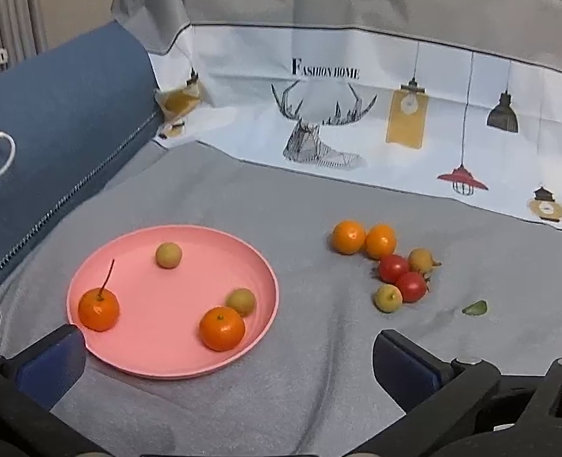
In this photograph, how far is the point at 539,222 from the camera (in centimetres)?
57.3

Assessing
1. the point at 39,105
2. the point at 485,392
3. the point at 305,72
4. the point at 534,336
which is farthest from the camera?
the point at 305,72

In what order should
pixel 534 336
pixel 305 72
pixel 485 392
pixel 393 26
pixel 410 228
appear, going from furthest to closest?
pixel 305 72
pixel 393 26
pixel 410 228
pixel 534 336
pixel 485 392

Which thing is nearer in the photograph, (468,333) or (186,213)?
(468,333)

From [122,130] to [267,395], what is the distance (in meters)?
0.442

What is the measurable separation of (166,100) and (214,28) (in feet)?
0.487

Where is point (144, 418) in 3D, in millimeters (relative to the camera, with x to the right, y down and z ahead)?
(-103, 149, 324)

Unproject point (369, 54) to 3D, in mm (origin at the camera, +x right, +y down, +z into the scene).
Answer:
(147, -278, 694)

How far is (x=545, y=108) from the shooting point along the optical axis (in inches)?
26.33

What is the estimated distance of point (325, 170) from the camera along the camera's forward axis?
65.7cm

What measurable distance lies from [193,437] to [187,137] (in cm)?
49.2

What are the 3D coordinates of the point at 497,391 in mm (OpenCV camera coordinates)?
(46, 33, 83)

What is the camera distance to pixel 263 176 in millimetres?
632

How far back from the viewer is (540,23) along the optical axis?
2.065 ft

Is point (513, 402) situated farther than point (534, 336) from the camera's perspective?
No

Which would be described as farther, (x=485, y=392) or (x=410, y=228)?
(x=410, y=228)

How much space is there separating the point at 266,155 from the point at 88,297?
1.219 feet

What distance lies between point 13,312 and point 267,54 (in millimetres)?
573

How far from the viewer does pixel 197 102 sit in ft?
2.506

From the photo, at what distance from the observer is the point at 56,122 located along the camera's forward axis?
483 millimetres

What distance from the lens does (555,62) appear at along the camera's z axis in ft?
2.124

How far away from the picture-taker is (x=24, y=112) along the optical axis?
1.485 ft

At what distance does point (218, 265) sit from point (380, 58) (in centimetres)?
44.5
